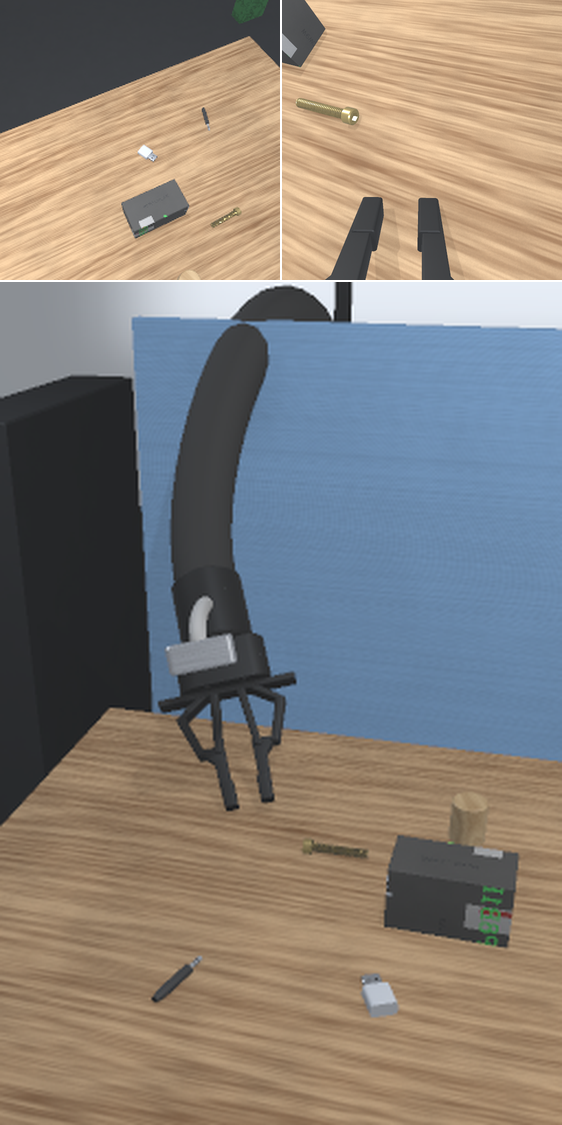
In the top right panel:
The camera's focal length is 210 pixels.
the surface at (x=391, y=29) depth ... 18.5 centimetres
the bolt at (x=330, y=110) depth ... 15.4 centimetres
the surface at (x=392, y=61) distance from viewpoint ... 17.2 centimetres
